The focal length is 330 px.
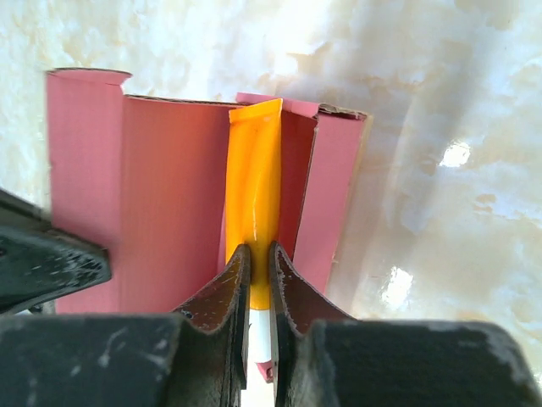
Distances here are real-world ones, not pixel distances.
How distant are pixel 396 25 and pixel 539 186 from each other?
0.308 feet

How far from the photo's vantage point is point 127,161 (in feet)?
0.405

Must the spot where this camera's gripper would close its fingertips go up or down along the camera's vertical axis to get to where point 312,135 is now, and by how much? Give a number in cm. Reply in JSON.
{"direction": "up", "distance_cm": 4.8}

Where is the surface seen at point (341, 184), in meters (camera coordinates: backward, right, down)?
(-0.145, 0.031, -0.010)

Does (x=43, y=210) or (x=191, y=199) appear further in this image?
(x=191, y=199)

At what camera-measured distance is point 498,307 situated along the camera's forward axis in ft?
0.484

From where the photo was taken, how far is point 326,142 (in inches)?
5.06

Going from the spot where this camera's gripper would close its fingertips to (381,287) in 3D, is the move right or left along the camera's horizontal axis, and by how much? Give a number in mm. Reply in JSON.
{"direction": "right", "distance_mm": 63}

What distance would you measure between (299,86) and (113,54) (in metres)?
0.189

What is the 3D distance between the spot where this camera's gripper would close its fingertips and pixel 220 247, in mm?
32

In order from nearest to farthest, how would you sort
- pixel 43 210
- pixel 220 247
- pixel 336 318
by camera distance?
pixel 336 318 < pixel 43 210 < pixel 220 247

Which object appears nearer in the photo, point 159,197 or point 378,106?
point 159,197

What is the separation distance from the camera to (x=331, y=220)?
151 mm

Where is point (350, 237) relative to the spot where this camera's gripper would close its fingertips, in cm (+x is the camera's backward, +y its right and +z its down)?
(-3.4, 4.7, -0.3)

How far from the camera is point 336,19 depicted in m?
0.169

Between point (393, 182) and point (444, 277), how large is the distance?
5.2cm

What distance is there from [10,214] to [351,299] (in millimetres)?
162

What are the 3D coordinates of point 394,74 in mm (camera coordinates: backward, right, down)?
(-158, 59, -63)

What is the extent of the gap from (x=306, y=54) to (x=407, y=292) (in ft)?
0.452

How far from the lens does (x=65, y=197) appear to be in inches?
4.69

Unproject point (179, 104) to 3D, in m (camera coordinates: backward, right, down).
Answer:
(-0.133, -0.037, -0.041)

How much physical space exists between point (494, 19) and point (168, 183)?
150 mm

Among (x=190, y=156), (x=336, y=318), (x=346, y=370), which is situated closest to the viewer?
(x=346, y=370)

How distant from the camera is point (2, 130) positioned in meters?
0.450

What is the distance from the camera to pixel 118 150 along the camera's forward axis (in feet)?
0.393

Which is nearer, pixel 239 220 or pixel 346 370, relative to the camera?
pixel 346 370

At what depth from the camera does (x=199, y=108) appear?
142mm
